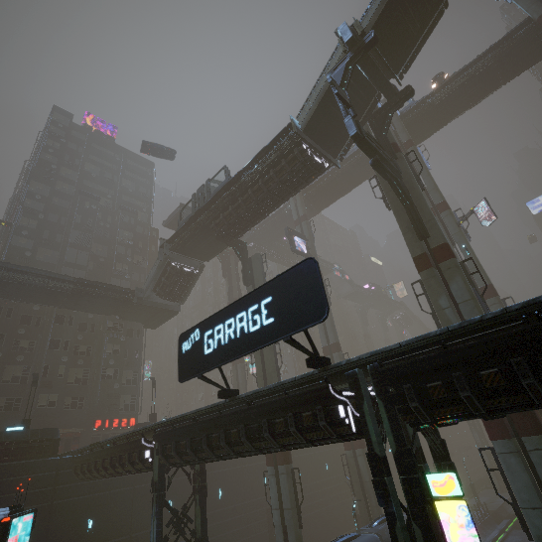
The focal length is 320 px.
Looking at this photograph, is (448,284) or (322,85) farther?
(322,85)

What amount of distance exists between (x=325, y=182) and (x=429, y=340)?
39.1 metres

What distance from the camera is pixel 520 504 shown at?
1407 cm

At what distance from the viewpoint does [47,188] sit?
1712 inches

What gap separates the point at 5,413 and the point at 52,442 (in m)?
11.7

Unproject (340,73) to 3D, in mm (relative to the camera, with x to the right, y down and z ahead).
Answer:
(4512, -12706, 19996)

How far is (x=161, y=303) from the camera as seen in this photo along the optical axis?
121 ft

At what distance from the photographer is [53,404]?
34031 mm

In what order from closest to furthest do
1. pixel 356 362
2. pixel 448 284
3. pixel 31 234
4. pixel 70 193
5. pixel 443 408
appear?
pixel 443 408, pixel 356 362, pixel 448 284, pixel 31 234, pixel 70 193

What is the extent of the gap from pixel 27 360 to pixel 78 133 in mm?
38187

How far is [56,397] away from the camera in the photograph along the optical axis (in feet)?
113

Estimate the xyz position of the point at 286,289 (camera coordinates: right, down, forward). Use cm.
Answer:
(49, 55, 994)

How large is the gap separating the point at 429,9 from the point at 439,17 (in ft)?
5.06

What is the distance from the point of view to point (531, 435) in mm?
14259

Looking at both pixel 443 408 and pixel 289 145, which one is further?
pixel 289 145

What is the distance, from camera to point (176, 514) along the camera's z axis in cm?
1691

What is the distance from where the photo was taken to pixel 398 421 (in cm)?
944

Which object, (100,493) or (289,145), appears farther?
(100,493)

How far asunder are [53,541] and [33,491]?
365cm

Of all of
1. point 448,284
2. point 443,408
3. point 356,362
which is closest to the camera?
point 443,408

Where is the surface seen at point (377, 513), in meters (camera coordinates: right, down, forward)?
(9.15, 20.70, 28.02)

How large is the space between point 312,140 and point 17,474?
3193 centimetres

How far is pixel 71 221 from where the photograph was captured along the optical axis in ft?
144
